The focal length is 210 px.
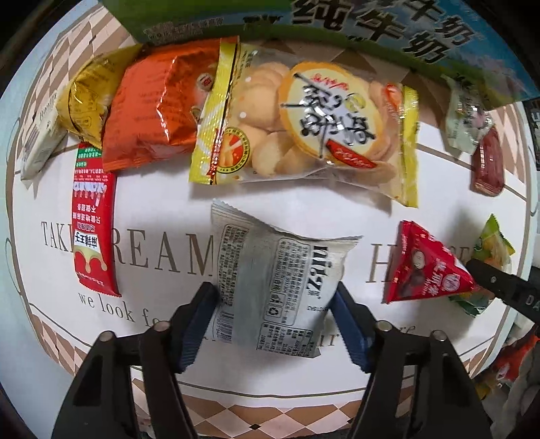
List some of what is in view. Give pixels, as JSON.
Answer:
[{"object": "grey packet", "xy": [277, 287]}]

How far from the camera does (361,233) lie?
30.8 cm

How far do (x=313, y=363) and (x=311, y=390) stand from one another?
0.321ft

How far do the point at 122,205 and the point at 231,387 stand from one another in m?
0.44

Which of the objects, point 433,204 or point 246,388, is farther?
point 246,388

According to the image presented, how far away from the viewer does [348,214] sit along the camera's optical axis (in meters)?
0.30

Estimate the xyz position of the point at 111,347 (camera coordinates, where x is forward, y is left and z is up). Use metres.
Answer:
(0.086, 0.102, -0.076)

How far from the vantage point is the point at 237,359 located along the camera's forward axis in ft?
1.13

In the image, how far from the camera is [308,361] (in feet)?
1.14

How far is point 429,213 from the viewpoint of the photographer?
0.995 feet

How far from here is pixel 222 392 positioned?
0.36 m

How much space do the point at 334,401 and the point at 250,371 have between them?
0.24 meters

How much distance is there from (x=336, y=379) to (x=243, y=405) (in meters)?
0.23

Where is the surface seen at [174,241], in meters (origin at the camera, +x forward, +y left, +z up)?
(0.309, 0.157, -0.021)

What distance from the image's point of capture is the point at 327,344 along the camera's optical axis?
339mm

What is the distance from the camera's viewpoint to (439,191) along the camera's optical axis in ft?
0.97
